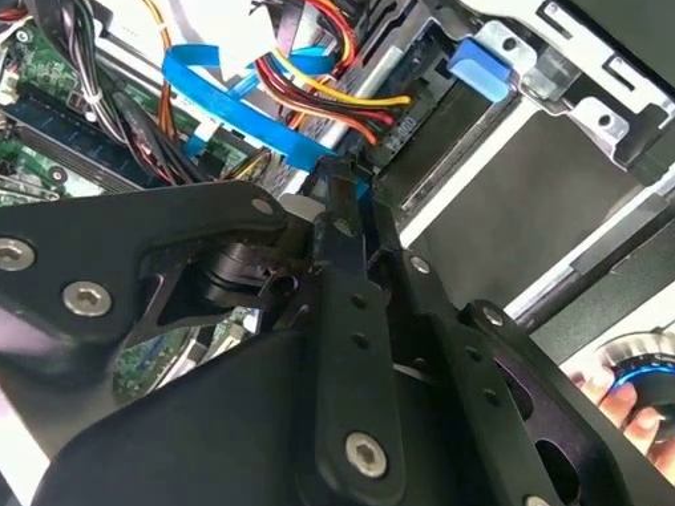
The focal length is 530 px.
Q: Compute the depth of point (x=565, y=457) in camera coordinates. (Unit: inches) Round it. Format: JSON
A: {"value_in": 4}
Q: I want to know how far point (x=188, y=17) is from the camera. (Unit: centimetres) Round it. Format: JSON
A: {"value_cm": 28}
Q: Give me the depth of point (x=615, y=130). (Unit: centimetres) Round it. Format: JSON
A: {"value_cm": 15}
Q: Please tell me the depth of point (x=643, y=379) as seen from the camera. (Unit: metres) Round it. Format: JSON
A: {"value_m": 0.39}
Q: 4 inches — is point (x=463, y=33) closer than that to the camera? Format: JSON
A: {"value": false}
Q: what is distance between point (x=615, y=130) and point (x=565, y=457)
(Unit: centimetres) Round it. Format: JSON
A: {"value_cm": 9}
